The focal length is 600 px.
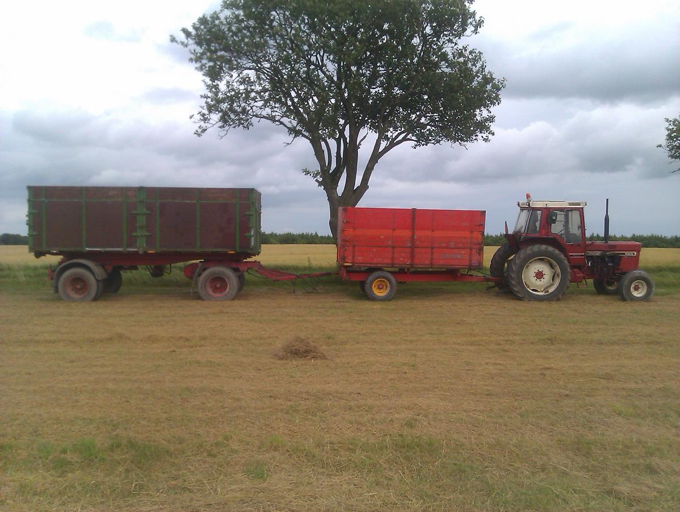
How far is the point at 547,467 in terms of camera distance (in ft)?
15.0

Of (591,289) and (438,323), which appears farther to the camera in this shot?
(591,289)

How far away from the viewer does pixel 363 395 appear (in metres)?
6.30

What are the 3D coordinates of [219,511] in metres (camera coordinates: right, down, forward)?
(-0.80, 1.70, 3.97)

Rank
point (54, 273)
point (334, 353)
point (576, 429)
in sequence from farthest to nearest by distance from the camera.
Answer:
point (54, 273) → point (334, 353) → point (576, 429)

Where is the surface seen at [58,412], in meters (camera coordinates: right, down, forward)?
(-2.67, 1.48, 5.64)

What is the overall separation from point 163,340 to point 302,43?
10.3 m

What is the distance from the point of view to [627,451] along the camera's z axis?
4879mm

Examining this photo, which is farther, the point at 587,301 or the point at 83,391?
the point at 587,301

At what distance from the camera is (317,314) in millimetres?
12562

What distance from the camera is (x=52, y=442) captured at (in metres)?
4.94

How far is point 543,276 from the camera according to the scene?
1456 cm

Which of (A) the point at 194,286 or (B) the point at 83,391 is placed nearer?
(B) the point at 83,391

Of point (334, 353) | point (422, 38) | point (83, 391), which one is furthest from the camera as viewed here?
point (422, 38)

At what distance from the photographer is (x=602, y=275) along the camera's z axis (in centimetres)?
1525

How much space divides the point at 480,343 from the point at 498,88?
36.0 ft

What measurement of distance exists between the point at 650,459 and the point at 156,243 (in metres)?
11.9

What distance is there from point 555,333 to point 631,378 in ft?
10.4

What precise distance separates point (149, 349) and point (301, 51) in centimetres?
1077

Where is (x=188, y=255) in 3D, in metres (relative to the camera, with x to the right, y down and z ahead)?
(-3.71, -0.01, 14.62)

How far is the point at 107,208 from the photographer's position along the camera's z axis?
558 inches

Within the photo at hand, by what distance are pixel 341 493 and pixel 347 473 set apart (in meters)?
0.29

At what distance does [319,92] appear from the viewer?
16.9 meters
